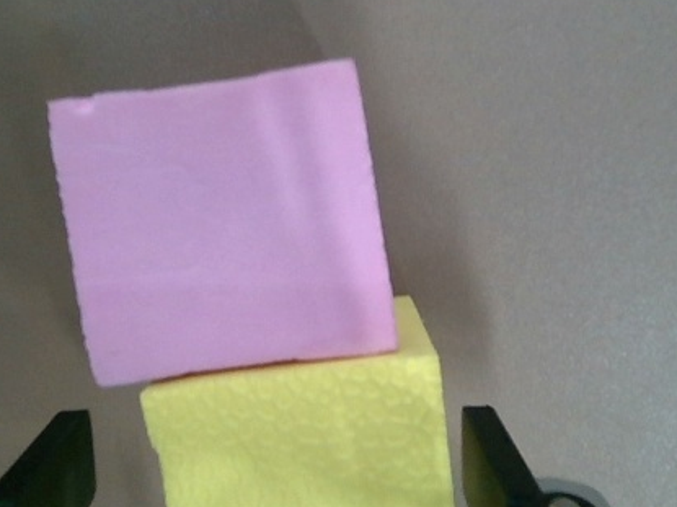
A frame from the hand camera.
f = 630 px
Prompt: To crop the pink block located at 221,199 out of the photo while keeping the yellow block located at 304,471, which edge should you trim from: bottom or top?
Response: top

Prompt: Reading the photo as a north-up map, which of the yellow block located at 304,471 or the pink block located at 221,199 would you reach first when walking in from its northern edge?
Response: the pink block

